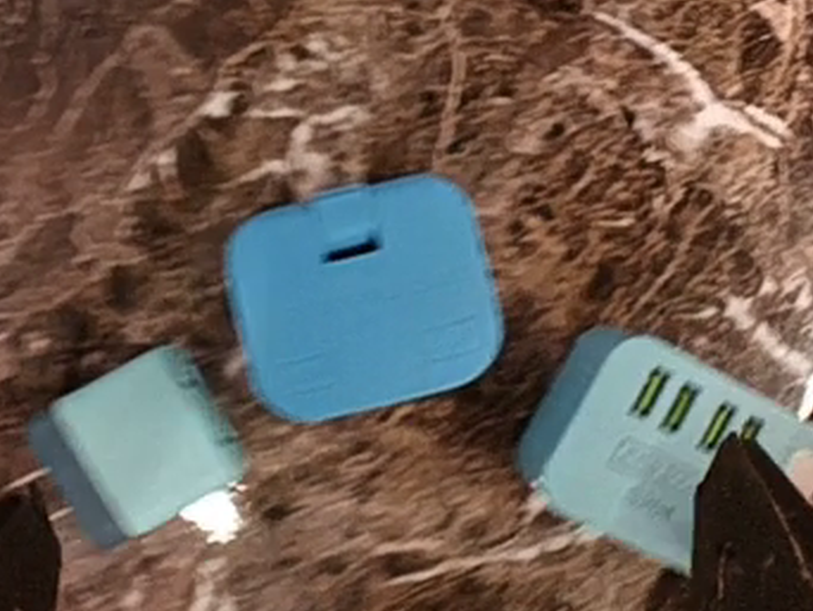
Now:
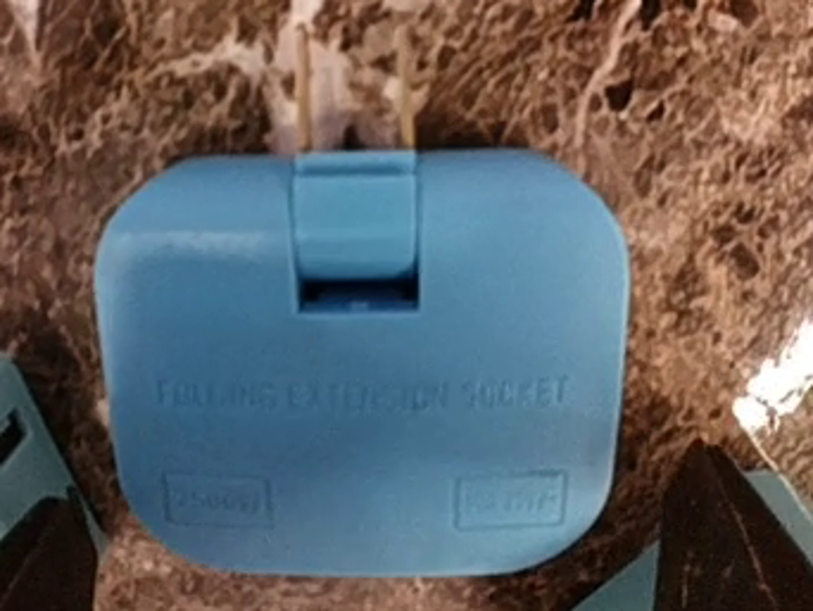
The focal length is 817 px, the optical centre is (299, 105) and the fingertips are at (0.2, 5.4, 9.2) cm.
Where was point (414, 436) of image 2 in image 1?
[394, 314]
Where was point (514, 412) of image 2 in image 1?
[438, 291]
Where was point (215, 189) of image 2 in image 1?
[277, 217]
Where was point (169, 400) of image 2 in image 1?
[278, 321]
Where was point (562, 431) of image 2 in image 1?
[465, 295]
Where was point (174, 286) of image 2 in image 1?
[270, 265]
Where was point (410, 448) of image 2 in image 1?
[393, 321]
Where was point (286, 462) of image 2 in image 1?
[337, 342]
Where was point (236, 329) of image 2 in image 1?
[301, 278]
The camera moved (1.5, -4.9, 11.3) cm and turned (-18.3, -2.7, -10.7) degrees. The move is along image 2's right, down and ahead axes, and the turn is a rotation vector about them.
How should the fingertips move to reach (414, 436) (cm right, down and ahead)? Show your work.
In image 1: (394, 314)
Lens distortion: significant, but it mostly cancels in the depth
With the camera's turn undone = (394, 314) rotated by (18.3, 2.7, 10.7) degrees = (414, 68)
Shift in y = 68 - 436 = -368 px
Pixels from centre = 68 - 105 = -37 px
Depth = (focal length * move down - pixels from centre * move ahead) / shift = (817 * (-4.9) - (-37) * 11.3) / (-368) = (-4003.3 - (-418.1)) / (-368) = -3585.2 / (-368) = 9.7 cm
Right of the camera: about 1.5 cm
Down from the camera: about 4.2 cm
Offset = (right, down, depth) - fingertips = (1.5, 4.2, 9.7) - (0.2, 5.4, 9.2) = (1.3, -1.2, 0.5) cm
Would the fingertips close on that exact spot? maybe
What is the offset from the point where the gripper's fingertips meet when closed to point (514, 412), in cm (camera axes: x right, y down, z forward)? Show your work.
In image 1: (438, 291)
Lens distortion: significant, but it mostly cancels in the depth
With the camera's turn undone = (438, 291) rotated by (18.3, 2.7, 10.7) degrees = (462, 54)
Shift in y = 54 - 412 = -358 px
Pixels from centre = 54 - 105 = -51 px
Depth = (focal length * move down - pixels from centre * move ahead) / shift = (817 * (-4.9) - (-51) * 11.3) / (-358) = (-4003.3 - (-576.3)) / (-358) = -3427 / (-358) = 9.6 cm
Right of the camera: about 2.7 cm
Down from the camera: about 3.9 cm
Offset = (right, down, depth) - fingertips = (2.7, 3.9, 9.6) - (0.2, 5.4, 9.2) = (2.5, -1.5, 0.4) cm
Would the fingertips close on that exact spot? maybe
